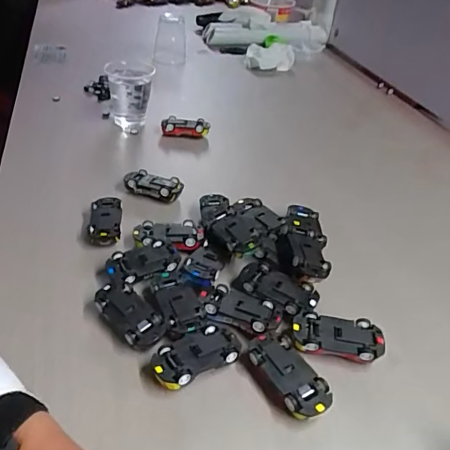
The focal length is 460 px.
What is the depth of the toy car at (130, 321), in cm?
35.8
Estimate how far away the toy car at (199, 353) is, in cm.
33.0
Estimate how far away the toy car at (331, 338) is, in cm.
34.9
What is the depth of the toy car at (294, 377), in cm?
32.1
